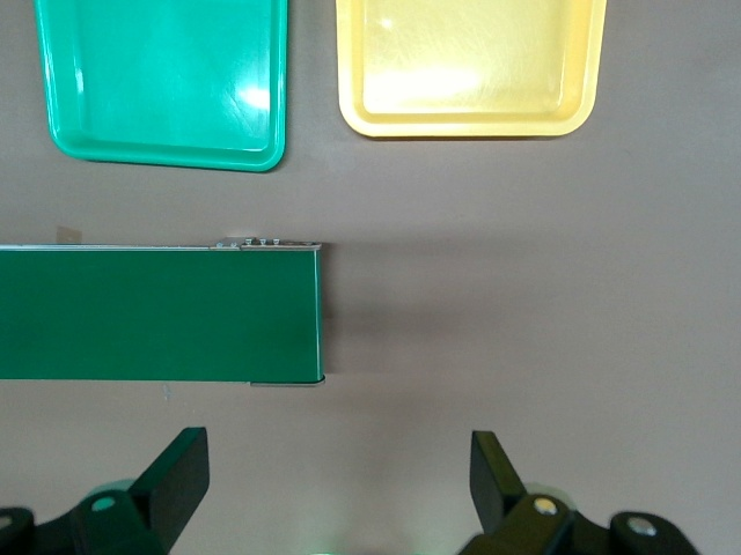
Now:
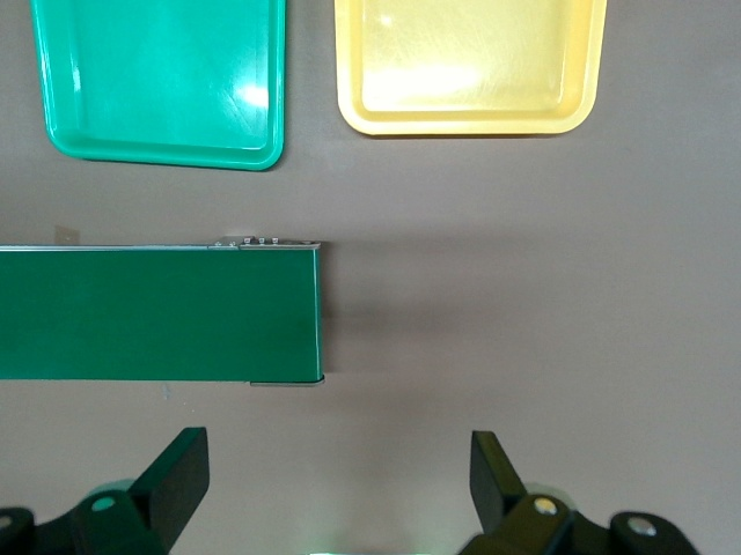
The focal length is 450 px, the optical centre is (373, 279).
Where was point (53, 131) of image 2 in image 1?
[56, 132]
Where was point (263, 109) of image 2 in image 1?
[265, 111]
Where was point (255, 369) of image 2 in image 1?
[256, 369]
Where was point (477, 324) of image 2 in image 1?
[477, 325]
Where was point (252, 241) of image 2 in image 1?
[254, 241]
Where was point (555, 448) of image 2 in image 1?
[554, 449]
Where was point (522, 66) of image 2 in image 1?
[522, 69]
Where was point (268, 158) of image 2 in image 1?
[269, 160]
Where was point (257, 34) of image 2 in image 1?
[259, 36]
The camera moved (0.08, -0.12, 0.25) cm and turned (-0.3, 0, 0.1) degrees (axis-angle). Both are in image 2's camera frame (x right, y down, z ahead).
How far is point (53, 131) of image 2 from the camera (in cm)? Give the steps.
Match in image 1: (56, 132)
Lens distortion: small
With the camera's turn undone = (56, 132) rotated by (0.3, 0, -0.1) degrees = (55, 130)
Parallax in x = 55 − 53 = 2 px, too small to triangulate
Depth ≈ 47.4 cm
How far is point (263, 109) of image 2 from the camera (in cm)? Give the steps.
Match in image 1: (265, 111)
Lens distortion: small
With the camera's turn undone = (265, 111) rotated by (0.3, 0, -0.1) degrees = (264, 108)
Parallax in x = 264 − 263 = 1 px, too small to triangulate
Depth ≈ 48.7 cm
